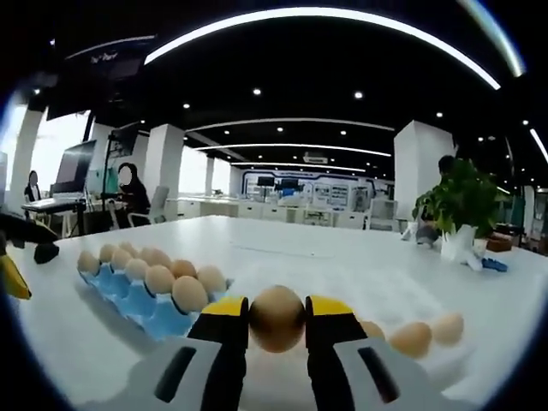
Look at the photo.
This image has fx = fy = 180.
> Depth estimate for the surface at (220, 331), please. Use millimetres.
Roughly 63 millimetres from the viewpoint.
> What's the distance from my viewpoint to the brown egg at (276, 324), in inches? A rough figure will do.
Close to 4 inches.
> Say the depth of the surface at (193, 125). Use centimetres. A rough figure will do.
423 centimetres from the camera.
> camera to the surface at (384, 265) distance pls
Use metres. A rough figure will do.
0.41 metres, roughly.
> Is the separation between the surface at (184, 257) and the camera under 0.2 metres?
nope
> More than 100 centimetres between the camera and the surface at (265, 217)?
yep
